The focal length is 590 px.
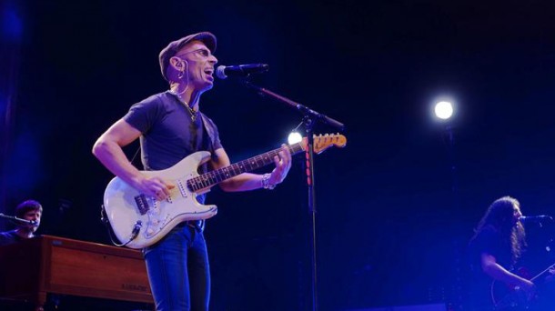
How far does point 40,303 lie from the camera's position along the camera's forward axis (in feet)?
15.3

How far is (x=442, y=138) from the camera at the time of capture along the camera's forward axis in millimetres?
10227

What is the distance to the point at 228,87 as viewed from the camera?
9742 mm

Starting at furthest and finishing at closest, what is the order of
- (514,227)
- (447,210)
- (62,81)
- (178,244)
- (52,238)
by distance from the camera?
(447,210)
(62,81)
(514,227)
(52,238)
(178,244)

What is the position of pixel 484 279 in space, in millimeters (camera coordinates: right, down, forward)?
(2406, 1444, 6887)

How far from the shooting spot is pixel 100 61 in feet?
28.0

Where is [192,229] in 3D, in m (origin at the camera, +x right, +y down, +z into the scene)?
(-0.43, 0.38, 3.01)

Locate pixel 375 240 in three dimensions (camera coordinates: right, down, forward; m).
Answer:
(1.64, 1.43, 9.95)

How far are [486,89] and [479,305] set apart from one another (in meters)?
3.70

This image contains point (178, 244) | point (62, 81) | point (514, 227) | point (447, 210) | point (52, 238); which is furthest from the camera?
point (447, 210)

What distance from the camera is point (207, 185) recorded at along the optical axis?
3.19 metres

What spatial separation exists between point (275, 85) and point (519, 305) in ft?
17.6

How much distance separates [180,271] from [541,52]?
27.2 ft

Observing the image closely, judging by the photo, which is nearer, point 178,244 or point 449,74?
point 178,244

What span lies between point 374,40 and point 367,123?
72.8 inches

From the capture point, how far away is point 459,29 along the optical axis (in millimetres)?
9086

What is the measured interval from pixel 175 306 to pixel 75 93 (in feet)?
22.0

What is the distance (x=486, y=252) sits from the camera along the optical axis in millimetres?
6629

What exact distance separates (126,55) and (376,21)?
377 cm

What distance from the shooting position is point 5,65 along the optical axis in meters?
7.45

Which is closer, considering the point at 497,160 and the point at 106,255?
the point at 106,255

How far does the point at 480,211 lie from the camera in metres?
9.84
